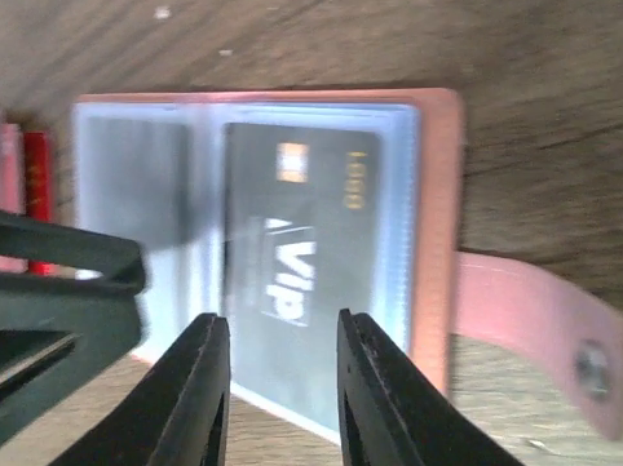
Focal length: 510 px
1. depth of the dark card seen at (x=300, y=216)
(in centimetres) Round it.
Roughly 15 cm.
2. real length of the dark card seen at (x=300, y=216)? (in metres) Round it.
That's around 0.09 m.
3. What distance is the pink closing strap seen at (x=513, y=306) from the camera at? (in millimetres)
Around 120 mm.
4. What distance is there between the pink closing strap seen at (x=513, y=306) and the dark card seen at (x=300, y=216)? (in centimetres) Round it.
6 cm or so.
